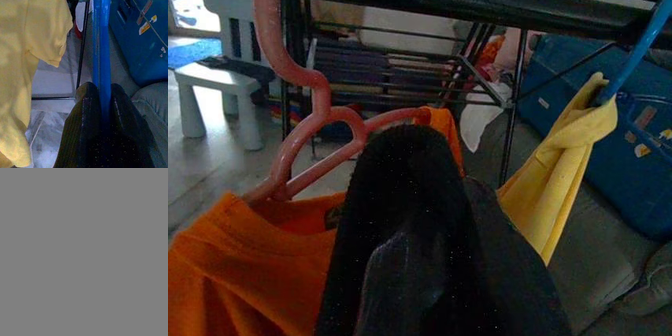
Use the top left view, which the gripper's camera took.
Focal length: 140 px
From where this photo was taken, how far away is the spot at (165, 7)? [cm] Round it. about 33 cm
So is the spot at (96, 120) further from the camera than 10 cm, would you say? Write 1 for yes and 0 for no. 0
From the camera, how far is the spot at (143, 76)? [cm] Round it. about 40 cm
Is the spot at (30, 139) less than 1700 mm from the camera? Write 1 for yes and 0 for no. 1
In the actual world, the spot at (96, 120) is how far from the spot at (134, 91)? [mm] about 392 mm
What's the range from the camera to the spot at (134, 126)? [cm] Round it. about 6 cm
